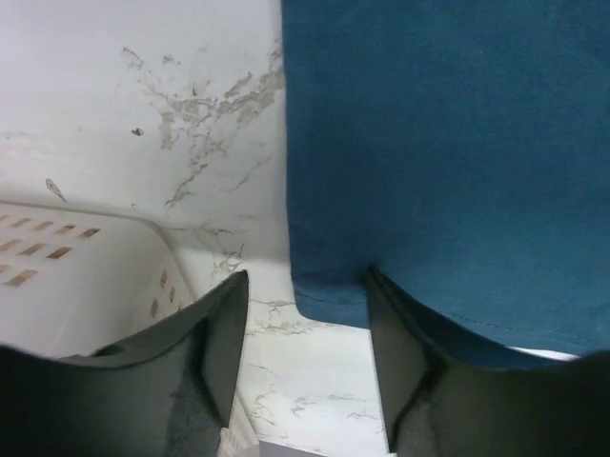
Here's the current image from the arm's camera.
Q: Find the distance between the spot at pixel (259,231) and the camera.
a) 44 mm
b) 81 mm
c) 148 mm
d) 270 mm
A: c
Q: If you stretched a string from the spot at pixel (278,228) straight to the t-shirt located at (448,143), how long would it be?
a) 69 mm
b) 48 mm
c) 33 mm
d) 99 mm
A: a
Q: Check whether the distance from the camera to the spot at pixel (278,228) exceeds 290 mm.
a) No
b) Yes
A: a
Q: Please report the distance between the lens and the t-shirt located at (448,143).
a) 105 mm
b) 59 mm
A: a
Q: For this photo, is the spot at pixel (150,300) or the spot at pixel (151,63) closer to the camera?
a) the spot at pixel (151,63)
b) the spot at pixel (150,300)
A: a
